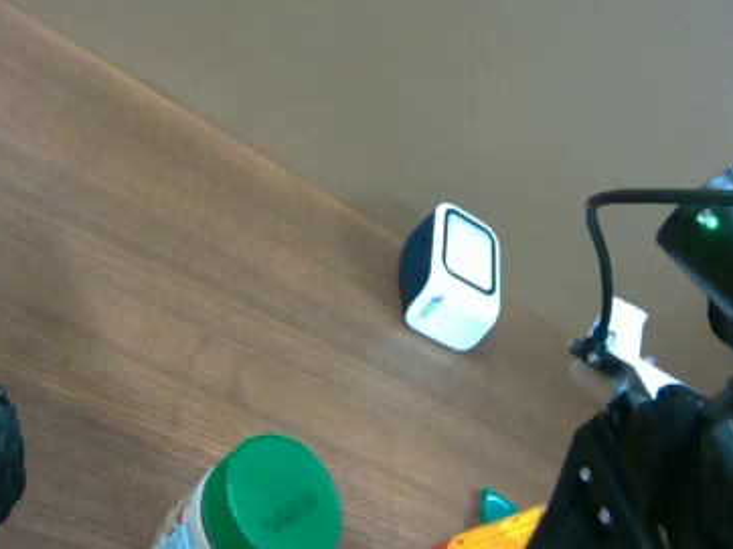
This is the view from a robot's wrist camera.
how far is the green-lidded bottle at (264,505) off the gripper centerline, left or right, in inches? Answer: For the green-lidded bottle at (264,505): 0.9 in to the left.
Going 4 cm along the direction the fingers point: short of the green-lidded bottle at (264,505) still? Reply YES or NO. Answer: YES
